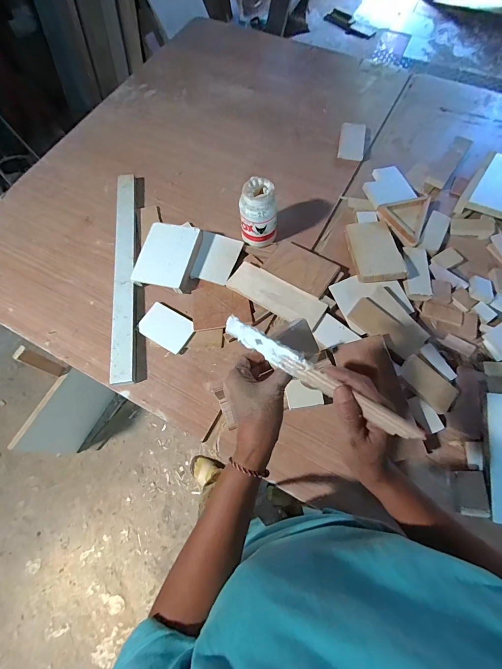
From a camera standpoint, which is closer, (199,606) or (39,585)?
(199,606)

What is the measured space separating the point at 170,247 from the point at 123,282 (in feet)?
0.41

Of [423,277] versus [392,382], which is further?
[423,277]

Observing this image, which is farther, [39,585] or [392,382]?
[39,585]

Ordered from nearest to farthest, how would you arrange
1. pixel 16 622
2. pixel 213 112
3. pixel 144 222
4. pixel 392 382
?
pixel 392 382 < pixel 144 222 < pixel 213 112 < pixel 16 622

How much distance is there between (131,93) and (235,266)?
2.405ft

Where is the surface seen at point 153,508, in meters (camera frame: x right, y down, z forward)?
(-0.374, 0.669, 1.223)

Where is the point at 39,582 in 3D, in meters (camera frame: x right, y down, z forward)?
(-0.763, 0.894, 1.145)

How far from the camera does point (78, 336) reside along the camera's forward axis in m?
0.66

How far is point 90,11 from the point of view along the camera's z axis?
1723 millimetres

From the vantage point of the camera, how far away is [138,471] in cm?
125.7

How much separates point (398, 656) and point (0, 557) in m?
1.55

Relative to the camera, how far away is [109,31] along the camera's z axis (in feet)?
5.83

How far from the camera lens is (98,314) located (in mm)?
683

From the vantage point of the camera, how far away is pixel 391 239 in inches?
27.16

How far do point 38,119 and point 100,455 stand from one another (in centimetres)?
222.0

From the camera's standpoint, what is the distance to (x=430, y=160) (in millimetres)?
848

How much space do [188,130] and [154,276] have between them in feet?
1.66

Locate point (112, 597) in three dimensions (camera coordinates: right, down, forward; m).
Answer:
(-0.487, 0.926, 1.119)

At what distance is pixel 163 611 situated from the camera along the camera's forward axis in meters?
0.28

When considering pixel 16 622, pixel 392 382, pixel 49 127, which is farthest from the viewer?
pixel 49 127

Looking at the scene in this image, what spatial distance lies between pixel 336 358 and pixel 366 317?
10.0 centimetres

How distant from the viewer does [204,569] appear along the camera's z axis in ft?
0.94
